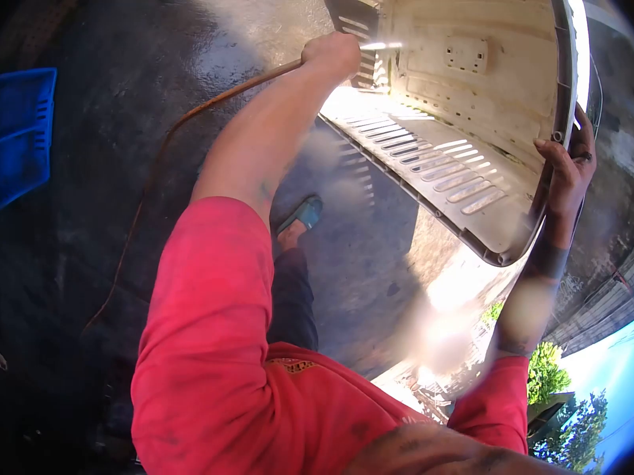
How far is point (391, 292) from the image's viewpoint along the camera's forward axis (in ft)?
6.064

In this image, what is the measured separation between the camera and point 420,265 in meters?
1.752

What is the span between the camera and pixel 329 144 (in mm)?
1027

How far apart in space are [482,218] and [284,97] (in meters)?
0.357

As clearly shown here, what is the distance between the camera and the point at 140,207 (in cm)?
77.3

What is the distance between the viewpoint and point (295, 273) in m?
0.788

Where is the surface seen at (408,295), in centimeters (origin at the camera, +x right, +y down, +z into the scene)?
(80.2, 50.4, 199.2)

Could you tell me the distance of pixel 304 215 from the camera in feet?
3.603

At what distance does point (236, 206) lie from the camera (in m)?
0.168

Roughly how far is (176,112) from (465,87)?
94.7 cm

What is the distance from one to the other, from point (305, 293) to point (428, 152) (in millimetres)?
551

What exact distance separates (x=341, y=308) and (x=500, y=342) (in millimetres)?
1430

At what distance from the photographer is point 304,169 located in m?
1.043

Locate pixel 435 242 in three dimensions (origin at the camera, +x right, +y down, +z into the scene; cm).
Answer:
(83.7, 3.8, 159.5)

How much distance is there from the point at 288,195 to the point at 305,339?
64.4 centimetres

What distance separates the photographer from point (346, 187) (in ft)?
3.695

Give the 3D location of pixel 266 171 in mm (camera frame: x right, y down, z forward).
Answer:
(-42, -55, 197)

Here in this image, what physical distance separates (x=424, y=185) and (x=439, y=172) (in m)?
0.063
